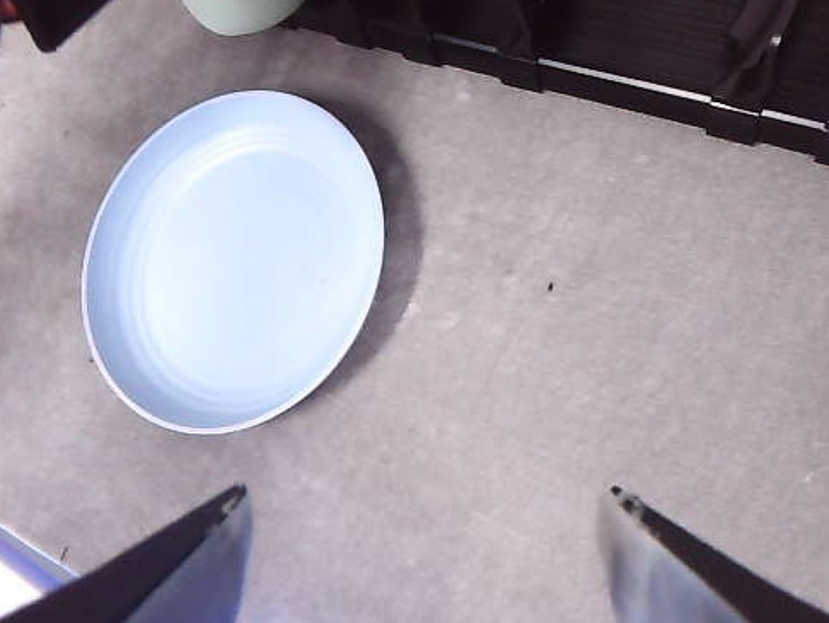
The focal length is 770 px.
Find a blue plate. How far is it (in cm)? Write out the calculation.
Location: (234, 258)
Edge pixels: (153, 421), (313, 102)
Size in the image = sqrt((313 - 153)**2 + (421 - 102)**2) = 357 px
True size ~ 20.2 cm
Distance from the camera = focal length * true size / size in the image = 770 * 20.2 / 357 = 43.6 cm
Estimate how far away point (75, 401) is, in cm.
48.7
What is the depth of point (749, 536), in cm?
33.9
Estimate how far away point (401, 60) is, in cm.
45.0
